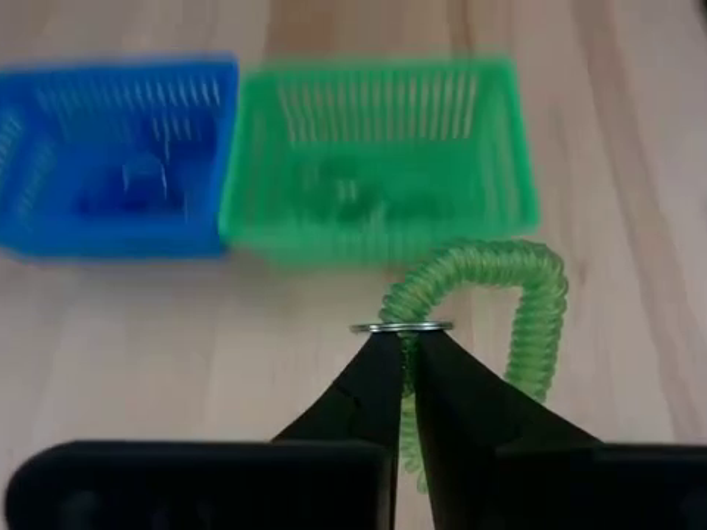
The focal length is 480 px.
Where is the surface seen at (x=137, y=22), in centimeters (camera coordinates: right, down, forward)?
(-17.5, -19.7, 39.0)

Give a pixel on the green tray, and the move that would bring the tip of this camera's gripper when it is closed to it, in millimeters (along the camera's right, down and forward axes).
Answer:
(373,162), offset (1, -85, 195)

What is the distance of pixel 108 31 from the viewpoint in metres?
0.388

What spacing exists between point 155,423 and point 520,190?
220mm

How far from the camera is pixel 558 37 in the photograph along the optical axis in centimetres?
34.4

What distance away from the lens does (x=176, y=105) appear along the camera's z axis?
303 mm

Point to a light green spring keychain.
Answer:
(536,315)

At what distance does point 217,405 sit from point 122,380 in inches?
2.21

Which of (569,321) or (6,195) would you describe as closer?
(569,321)

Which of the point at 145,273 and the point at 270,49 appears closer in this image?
the point at 145,273

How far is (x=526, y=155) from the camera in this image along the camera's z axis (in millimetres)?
234

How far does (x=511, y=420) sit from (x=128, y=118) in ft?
1.051

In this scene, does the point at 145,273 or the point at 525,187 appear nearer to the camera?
the point at 525,187

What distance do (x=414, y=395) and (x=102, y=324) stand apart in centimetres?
24.0

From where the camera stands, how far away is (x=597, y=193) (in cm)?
28.6

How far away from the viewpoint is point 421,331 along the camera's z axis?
0.100m

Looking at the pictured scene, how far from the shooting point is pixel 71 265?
0.295m

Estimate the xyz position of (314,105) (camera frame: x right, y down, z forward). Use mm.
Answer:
(-23, -96, 289)

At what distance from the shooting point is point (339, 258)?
25.9cm
